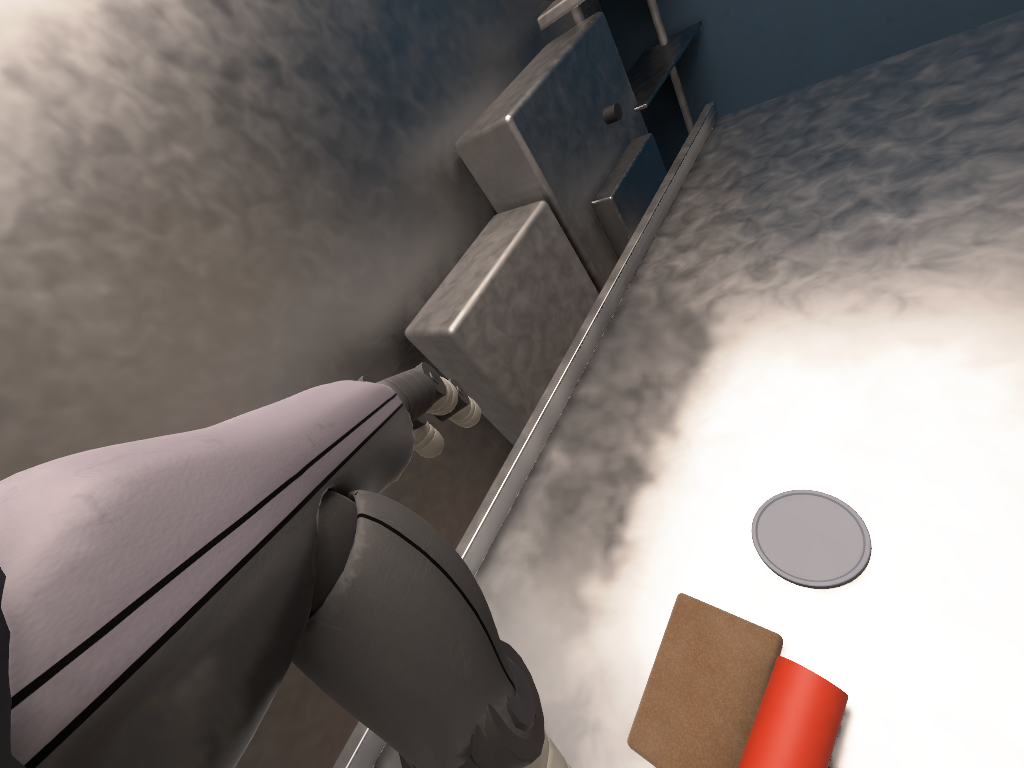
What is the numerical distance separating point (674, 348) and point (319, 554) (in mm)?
858

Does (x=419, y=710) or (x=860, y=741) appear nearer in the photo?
(x=419, y=710)

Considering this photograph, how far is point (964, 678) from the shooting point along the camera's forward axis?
1.311ft

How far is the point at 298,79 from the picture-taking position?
1.163m

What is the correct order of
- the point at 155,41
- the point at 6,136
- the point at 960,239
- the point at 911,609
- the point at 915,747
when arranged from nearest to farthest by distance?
the point at 915,747
the point at 911,609
the point at 960,239
the point at 6,136
the point at 155,41

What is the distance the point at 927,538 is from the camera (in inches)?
18.65

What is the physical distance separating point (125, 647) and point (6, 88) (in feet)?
4.345

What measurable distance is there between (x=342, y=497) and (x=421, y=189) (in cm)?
153.9

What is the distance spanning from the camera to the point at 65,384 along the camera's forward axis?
896mm

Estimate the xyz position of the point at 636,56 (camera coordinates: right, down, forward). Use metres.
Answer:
(0.619, -1.627, 2.179)

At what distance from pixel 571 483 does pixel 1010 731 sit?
0.529 metres

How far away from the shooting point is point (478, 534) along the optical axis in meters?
0.761

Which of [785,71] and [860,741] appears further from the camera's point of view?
[785,71]

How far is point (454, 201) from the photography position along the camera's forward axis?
1537 mm

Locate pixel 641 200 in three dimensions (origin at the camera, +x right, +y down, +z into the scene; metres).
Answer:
(0.475, -0.674, 1.610)

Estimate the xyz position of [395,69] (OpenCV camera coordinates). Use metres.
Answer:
(-0.359, -0.969, 1.352)

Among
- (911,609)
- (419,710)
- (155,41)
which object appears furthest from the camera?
(155,41)

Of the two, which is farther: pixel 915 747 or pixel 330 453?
pixel 915 747

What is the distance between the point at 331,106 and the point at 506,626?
1367mm

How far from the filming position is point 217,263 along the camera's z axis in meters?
1.064

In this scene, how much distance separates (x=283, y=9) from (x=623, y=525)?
1475 millimetres

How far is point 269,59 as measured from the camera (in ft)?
3.651

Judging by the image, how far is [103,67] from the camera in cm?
90.5
